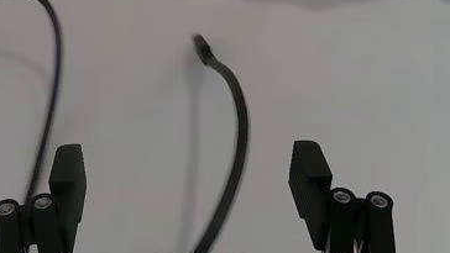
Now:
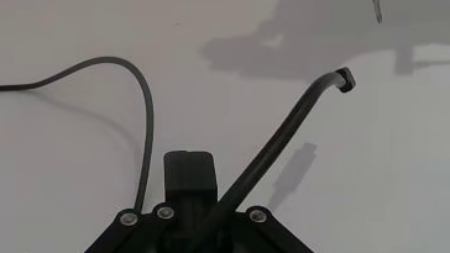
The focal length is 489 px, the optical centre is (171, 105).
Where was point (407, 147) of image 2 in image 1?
out of view
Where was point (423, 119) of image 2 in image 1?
out of view
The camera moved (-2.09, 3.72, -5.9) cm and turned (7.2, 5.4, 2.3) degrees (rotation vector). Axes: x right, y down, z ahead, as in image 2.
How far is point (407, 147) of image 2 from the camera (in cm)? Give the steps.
In image 1: out of view, so can't triangulate
Estimated depth ~ 28.4 cm
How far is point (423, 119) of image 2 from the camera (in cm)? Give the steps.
In image 1: out of view, so can't triangulate
Estimated depth ~ 29.6 cm
